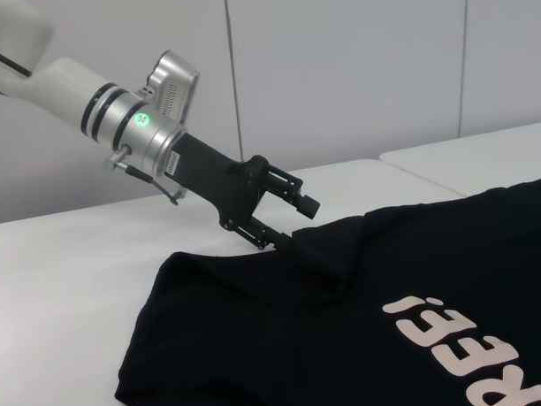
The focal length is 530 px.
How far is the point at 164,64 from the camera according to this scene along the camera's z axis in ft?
1.810

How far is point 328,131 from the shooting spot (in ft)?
2.840

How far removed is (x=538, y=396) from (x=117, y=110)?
40.8 cm

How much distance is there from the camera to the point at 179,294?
482 millimetres

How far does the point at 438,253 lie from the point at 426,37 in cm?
47.0

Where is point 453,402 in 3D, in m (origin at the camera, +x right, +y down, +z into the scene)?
(0.114, 0.125, 0.335)

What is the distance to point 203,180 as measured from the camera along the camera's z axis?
0.508 m

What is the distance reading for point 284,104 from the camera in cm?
82.7

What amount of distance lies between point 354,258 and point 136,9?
0.453m

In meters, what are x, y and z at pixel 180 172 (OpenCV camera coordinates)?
(-0.086, -0.030, 0.513)

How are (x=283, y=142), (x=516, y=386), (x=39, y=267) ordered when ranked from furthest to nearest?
(x=283, y=142) → (x=39, y=267) → (x=516, y=386)

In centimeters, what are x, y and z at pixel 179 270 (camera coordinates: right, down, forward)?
(-8.6, 6.4, 51.0)

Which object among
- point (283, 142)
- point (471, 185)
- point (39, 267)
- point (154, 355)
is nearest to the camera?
point (154, 355)

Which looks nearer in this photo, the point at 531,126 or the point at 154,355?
the point at 154,355

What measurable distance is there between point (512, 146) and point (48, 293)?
71.1cm

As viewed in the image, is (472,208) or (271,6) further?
(271,6)

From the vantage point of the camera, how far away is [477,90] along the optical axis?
926 mm

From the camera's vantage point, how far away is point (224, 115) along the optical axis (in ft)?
2.640

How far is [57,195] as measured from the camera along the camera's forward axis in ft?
2.539

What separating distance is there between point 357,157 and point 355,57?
161 mm

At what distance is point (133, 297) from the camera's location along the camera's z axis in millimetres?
496

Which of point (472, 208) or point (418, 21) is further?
point (418, 21)

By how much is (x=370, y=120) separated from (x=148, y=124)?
475 millimetres
